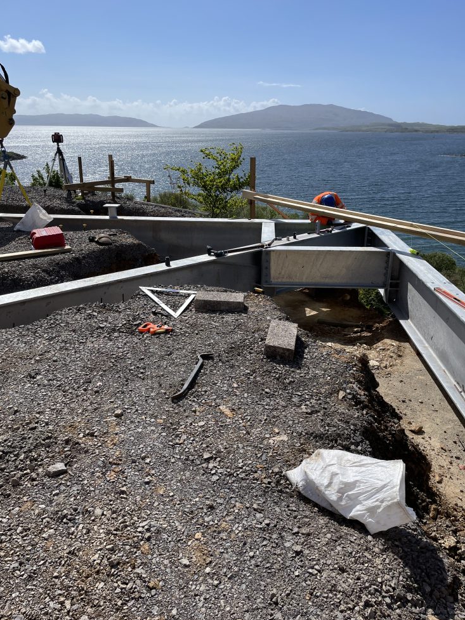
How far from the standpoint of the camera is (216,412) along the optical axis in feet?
15.4

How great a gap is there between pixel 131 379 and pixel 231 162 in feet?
50.0

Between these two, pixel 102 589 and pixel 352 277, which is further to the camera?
pixel 352 277

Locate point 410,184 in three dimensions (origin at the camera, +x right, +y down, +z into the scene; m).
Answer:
(23.46, -16.60, 61.45)

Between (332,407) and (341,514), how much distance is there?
144cm

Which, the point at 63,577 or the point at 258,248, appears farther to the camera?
the point at 258,248

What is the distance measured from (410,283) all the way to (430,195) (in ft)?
162

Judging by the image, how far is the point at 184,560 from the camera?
312 centimetres

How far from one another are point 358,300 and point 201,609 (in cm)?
981

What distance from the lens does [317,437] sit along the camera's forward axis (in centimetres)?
434

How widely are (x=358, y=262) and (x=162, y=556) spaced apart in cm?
735

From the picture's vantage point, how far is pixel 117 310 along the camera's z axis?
6.97 meters

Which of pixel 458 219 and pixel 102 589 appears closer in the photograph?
pixel 102 589

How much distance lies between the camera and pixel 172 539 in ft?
10.7

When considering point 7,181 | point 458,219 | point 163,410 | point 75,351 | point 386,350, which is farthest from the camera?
point 458,219

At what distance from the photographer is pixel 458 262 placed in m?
22.9

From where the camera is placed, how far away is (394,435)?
5.11 meters

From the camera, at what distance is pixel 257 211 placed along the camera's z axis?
23613 mm

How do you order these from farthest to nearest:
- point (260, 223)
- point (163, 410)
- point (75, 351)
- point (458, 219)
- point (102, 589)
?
point (458, 219) → point (260, 223) → point (75, 351) → point (163, 410) → point (102, 589)

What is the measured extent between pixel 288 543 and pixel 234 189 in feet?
56.3

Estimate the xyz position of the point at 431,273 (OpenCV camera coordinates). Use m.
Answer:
(3.39, -0.63, 7.97)

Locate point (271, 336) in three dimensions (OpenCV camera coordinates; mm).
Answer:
(483, 331, 5828)
